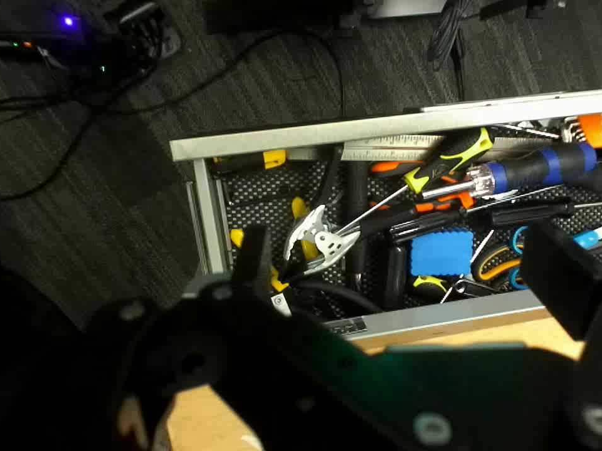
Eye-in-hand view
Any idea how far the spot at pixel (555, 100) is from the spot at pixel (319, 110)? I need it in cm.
88.4 cm
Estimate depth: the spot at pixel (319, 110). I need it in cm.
128.5 cm
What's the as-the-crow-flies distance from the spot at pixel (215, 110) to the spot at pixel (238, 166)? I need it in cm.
86.9 cm
